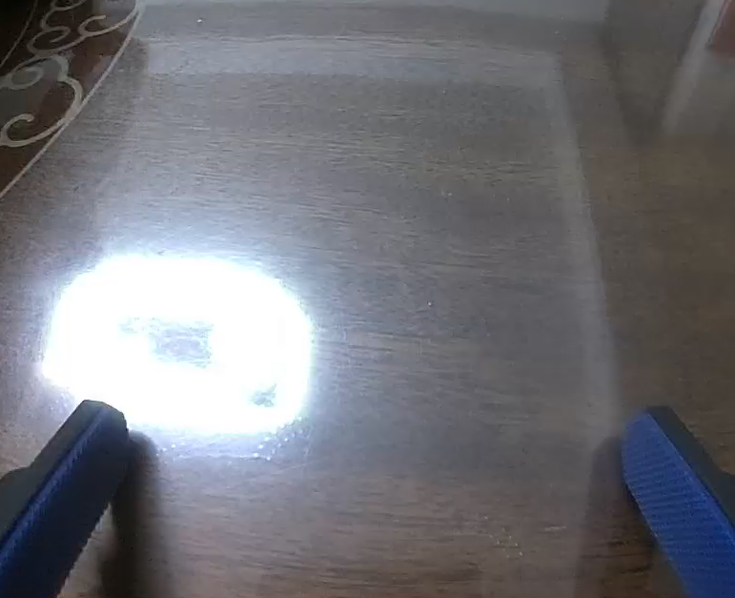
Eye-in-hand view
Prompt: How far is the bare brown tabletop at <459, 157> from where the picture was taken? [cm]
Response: 15.1

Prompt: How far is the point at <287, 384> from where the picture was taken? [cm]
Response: 11.9

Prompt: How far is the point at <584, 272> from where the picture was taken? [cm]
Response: 13.3

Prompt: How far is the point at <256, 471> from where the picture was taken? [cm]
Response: 11.0

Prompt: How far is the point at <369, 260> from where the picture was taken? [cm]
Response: 13.5

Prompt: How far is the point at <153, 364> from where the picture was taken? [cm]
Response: 12.1

